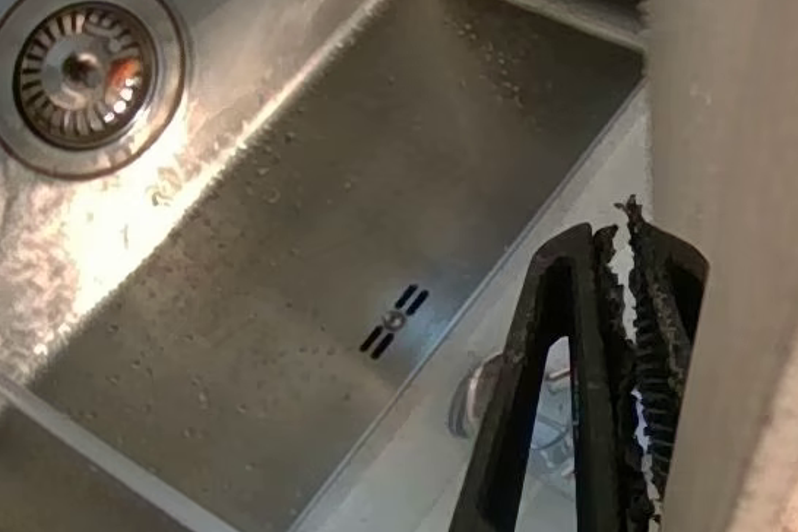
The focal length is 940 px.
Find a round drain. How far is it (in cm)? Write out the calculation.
Position in the image: (86, 54)
Edge pixels: (3, 21), (164, 128)
Span in the image = sqrt((164 - 3)**2 + (128 - 21)**2) = 193 px
True span ~ 10.6 cm
Depth = focal length * true span / span in the image = 940 * 10.6 / 193 = 51.6 cm
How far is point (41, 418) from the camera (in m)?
0.533
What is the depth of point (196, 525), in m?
0.489
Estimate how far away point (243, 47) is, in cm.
58.1
